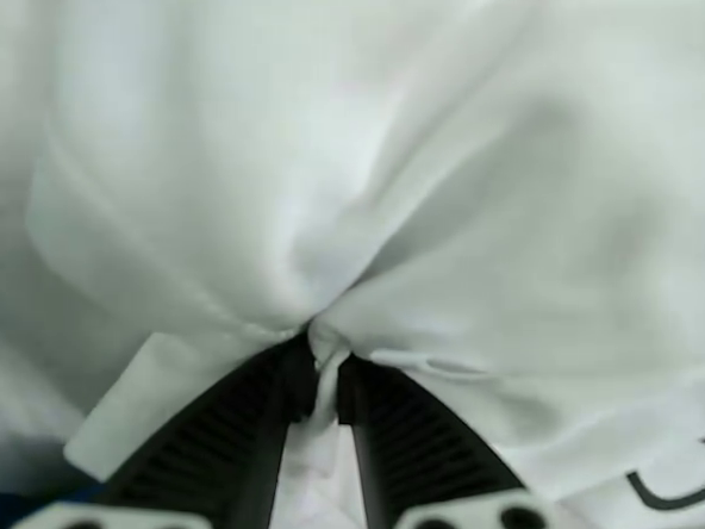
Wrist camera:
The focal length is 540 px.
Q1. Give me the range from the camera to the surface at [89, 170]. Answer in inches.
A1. 4.6

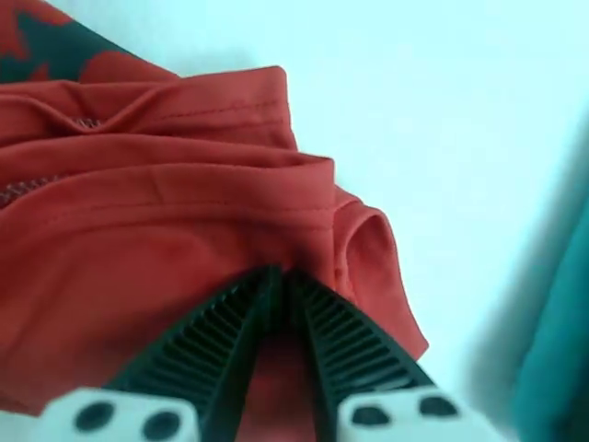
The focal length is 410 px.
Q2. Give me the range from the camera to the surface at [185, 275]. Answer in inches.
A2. 5.0

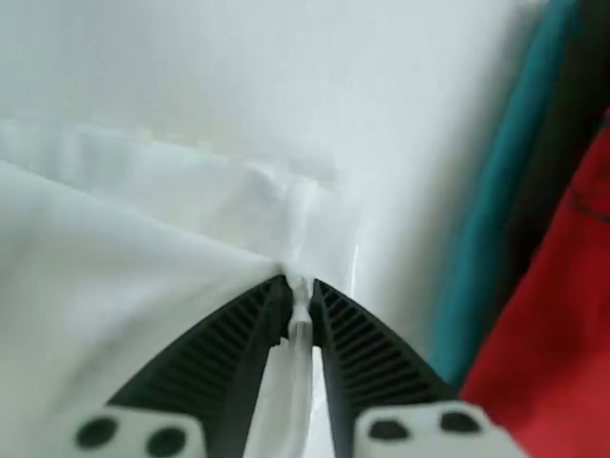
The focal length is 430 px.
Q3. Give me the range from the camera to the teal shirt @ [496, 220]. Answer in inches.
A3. 5.4

